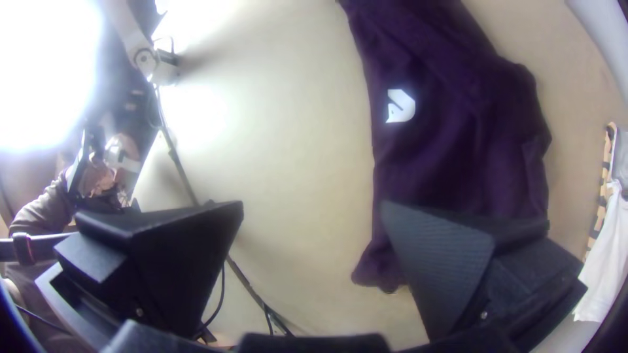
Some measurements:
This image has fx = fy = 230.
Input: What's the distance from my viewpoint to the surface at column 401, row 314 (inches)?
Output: 9.0
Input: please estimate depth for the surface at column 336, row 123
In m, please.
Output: 0.275
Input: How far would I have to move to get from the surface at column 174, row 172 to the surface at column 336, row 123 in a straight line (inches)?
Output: 13.7
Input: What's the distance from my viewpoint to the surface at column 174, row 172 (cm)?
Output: 40.0
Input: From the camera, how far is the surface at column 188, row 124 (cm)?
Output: 38.7
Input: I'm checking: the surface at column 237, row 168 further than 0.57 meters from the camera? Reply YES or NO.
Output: NO.
